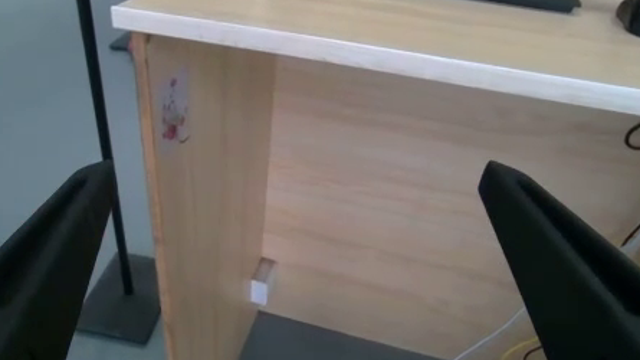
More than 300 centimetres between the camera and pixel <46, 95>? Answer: no
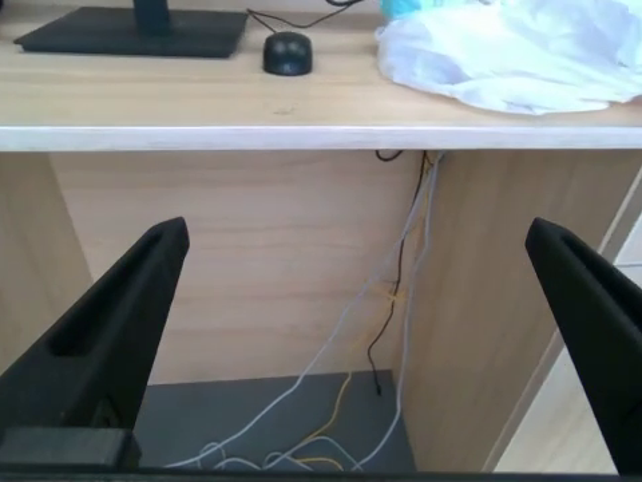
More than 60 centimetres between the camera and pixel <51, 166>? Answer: yes
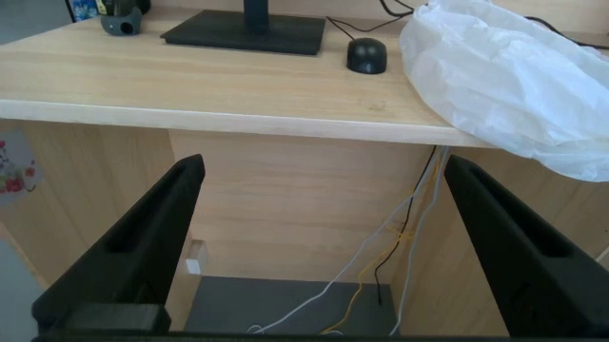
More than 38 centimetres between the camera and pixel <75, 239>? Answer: yes
